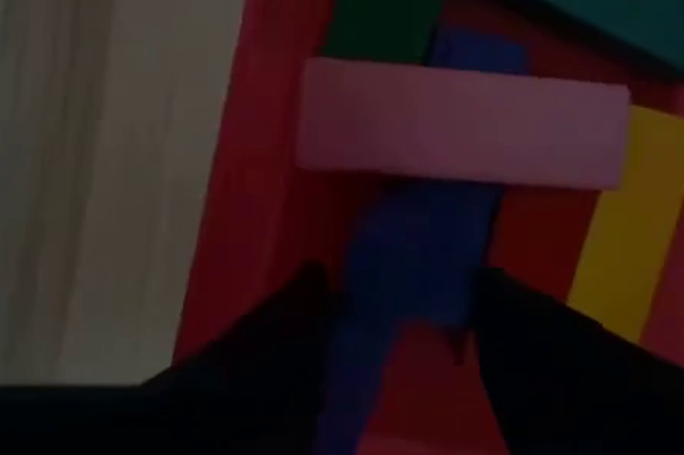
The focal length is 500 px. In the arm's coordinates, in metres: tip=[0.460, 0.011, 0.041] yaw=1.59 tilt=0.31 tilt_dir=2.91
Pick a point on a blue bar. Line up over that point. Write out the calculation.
Blue bar: pixel (406, 271)
Going straight down, the gripper lands at: (405, 290)
Offset right in the image ~ 0.000 m
Offset up in the image ~ 0.004 m
Image right, in the arm's axes = (cos(yaw), sin(yaw)) = (cos(1.59), sin(1.59)) = (-0.019, 1.000)
Image up, in the arm's axes = (-sin(yaw), cos(yaw)) = (-1.000, -0.019)
Move = offset right * image right + offset up * image up = 0.000 * (-0.019, 1.000) + 0.004 * (-1.000, -0.019) = (-0.004, 0.000) m
Goal = tip + move = (0.460, 0.011) + (-0.004, 0.000) = (0.456, 0.011) m
Distance to move = sqrt((-0.004)**2 + 0.000**2) = 0.004 m
Lined up before the move (within 0.02 m)? 0.004 < 0.02, so yes
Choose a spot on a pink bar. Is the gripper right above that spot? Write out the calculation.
Pink bar: pixel (464, 123)
Going straight down, the gripper lands at: (405, 290)
Offset right in the image ~ 0.013 m
Offset up in the image ~ 0.037 m
Image right, in the arm's axes = (cos(yaw), sin(yaw)) = (cos(1.59), sin(1.59)) = (-0.019, 1.000)
Image up, in the arm's axes = (-sin(yaw), cos(yaw)) = (-1.000, -0.019)
Move = offset right * image right + offset up * image up = 0.013 * (-0.019, 1.000) + 0.037 * (-1.000, -0.019) = (-0.037, 0.012) m
Goal = tip + move = (0.460, 0.011) + (-0.037, 0.012) = (0.423, 0.023) m
Distance to move = sqrt((-0.037)**2 + 0.012**2) = 0.039 m
Lined up (within 0.02 m)? 0.039 >= 0.02, so no
